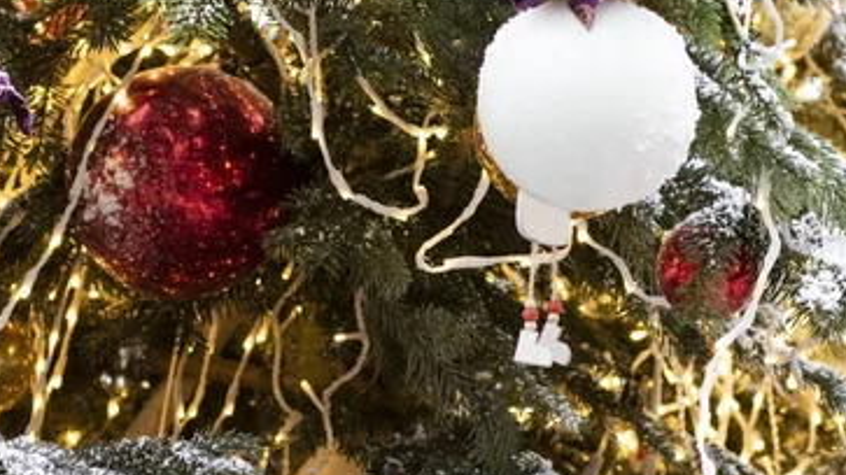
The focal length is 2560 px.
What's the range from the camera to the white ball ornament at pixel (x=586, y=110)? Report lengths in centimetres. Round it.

Roughly 139 centimetres.

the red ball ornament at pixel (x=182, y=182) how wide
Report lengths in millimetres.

My estimate is 147 millimetres.

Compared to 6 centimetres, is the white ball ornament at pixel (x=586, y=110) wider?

yes

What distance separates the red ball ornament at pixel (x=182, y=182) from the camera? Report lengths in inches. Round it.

Close to 68 inches.

